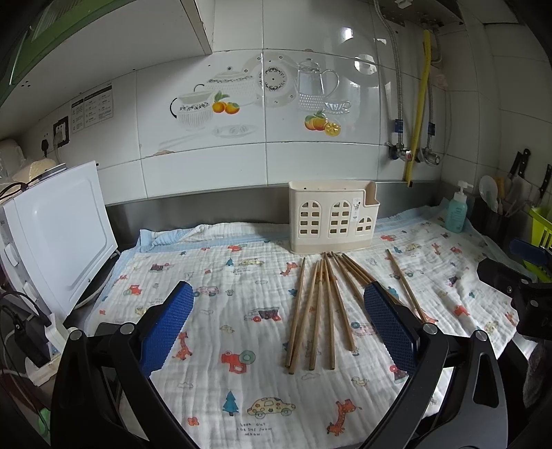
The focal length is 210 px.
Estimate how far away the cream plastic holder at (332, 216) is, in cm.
45.3
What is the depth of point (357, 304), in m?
0.31
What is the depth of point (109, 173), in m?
0.44
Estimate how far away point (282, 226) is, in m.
0.55
